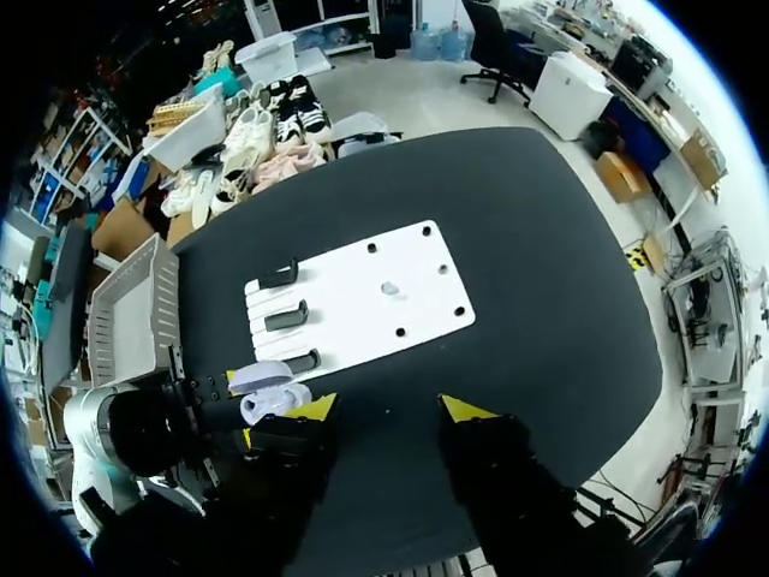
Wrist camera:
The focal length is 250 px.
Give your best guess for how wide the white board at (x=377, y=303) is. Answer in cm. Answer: 15.7 cm
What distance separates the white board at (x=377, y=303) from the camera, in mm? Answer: 327 mm
